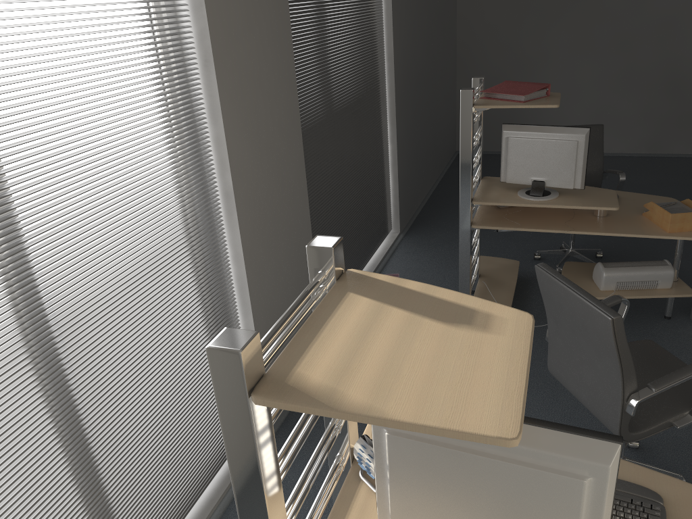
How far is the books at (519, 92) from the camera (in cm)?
361.0
